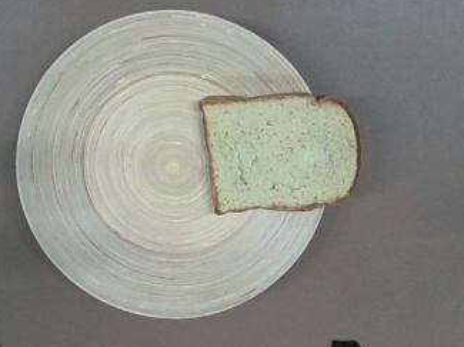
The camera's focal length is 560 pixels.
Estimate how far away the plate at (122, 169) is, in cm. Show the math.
True size ≈ 29.9 cm
Opposite edges: (149, 11), (182, 318)
Size in the image = √((182 - 149)² + (318 - 11)²) = 309 px
Depth = focal length · true size / size in the image = 560 · 29.9 / 309 = 54.2 cm
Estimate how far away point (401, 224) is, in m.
0.577
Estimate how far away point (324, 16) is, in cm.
54.3
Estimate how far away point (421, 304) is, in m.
0.591
